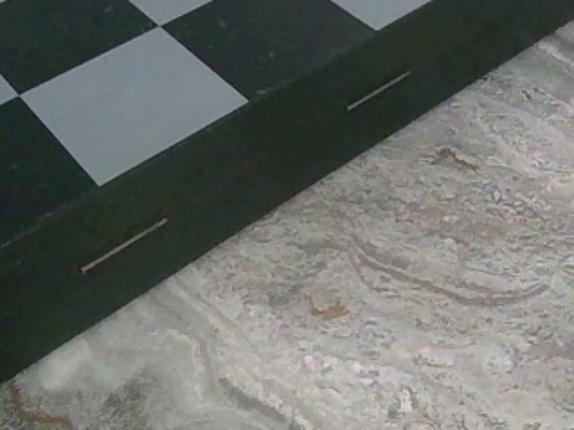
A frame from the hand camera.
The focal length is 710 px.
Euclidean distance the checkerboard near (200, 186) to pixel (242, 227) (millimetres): 24
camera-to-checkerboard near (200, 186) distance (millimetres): 175
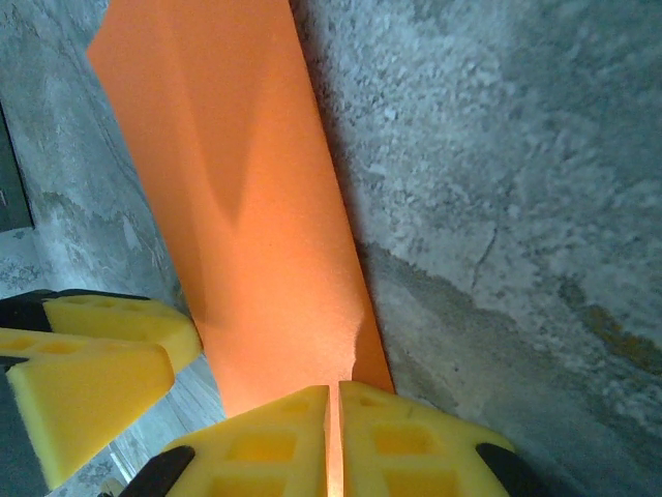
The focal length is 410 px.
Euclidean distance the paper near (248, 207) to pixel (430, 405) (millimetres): 60
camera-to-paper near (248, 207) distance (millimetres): 99
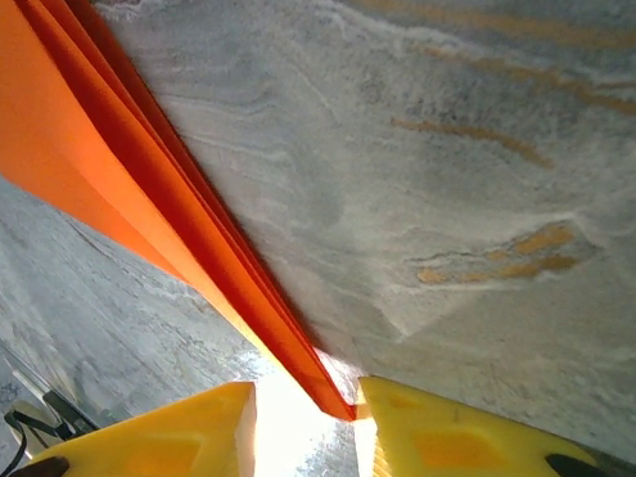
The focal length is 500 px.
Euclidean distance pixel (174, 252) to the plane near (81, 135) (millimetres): 34
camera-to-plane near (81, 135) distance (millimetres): 112
